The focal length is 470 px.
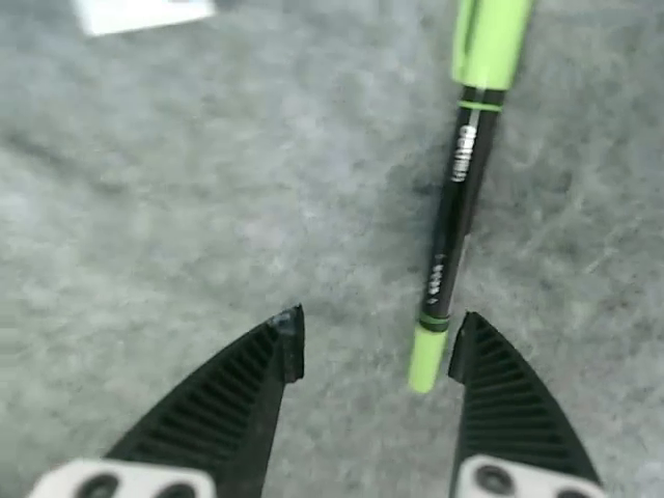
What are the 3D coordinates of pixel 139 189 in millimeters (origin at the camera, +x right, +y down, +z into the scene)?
(-62, -18, 144)

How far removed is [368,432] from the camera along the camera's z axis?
0.588 ft

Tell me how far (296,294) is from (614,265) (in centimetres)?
10.3

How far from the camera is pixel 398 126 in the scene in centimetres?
13.5

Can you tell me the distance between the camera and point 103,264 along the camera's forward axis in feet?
0.505

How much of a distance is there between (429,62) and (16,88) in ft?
0.382

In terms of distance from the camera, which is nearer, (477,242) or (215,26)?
(215,26)

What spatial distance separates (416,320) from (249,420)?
0.264 feet

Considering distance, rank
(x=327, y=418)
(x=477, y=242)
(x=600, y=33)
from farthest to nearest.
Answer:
(x=327, y=418) → (x=477, y=242) → (x=600, y=33)

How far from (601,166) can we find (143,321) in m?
0.154

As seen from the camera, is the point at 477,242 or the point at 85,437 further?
the point at 85,437

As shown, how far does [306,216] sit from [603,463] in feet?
0.508

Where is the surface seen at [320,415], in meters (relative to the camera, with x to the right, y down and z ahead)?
(-0.009, 0.062, 0.176)

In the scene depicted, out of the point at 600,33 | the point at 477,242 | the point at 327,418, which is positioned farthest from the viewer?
the point at 327,418

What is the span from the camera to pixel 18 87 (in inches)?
5.20

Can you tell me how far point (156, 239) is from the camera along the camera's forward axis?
0.150 meters

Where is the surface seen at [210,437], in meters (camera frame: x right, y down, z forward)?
(-0.024, 0.034, 0.086)

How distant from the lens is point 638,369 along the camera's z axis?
0.546 ft

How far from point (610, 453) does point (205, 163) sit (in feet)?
0.610

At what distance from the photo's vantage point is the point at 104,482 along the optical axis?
69 millimetres

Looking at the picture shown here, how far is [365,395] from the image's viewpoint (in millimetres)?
172

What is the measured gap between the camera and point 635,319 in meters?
0.157
